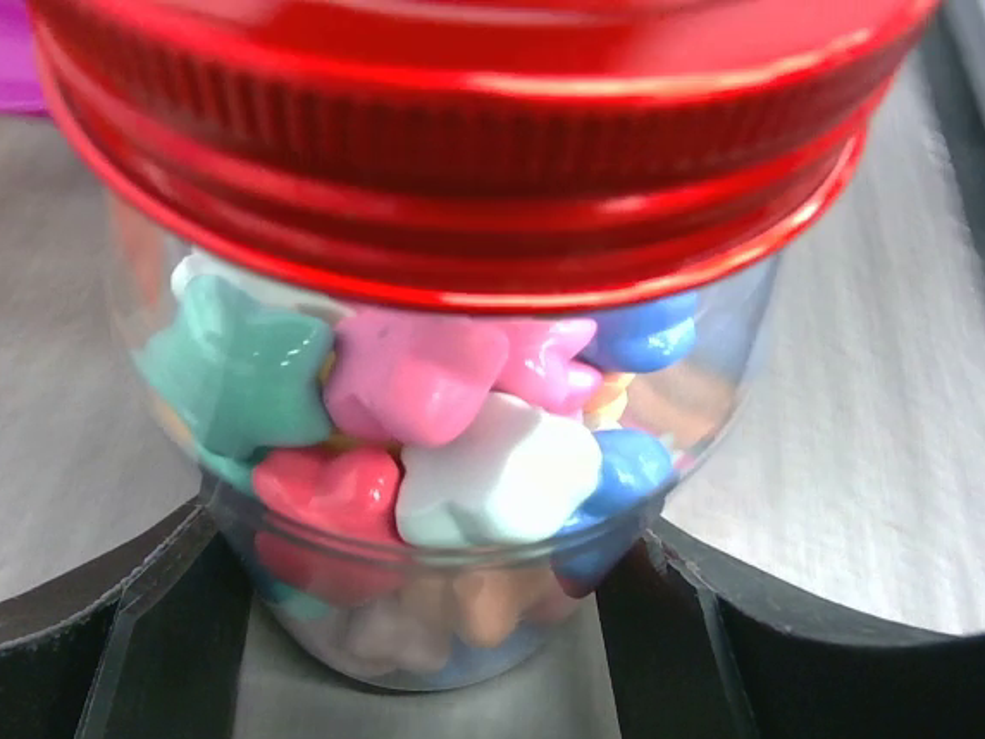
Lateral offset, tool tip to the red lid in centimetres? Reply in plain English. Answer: The horizontal offset in the image from the tool tip to the red lid is 0.7 centimeters to the right.
